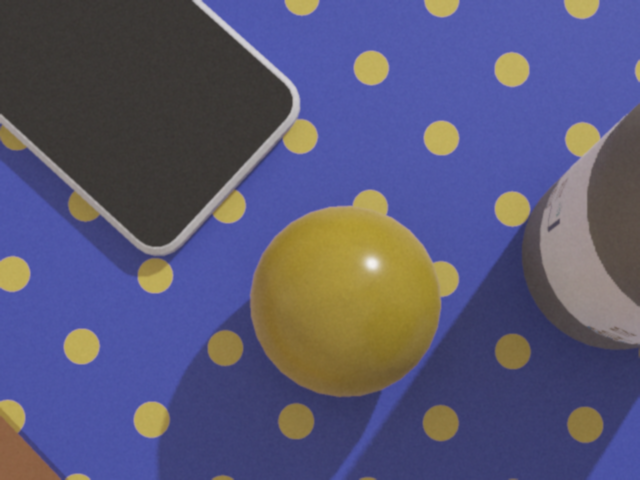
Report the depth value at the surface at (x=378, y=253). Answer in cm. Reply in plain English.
Looks like 41.8 cm.
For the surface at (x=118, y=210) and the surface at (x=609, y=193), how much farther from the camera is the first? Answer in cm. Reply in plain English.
Around 13.2 cm deeper.
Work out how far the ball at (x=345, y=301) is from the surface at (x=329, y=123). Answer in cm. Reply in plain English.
Straight line: 8.4 cm.
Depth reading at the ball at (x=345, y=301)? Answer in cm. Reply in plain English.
41.2 cm or so.
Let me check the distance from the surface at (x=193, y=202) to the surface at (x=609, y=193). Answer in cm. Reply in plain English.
About 16.9 cm.
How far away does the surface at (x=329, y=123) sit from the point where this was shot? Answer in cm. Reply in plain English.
I'd estimate 47.5 cm.
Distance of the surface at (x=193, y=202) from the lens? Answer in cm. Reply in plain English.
The depth is 46.4 cm.
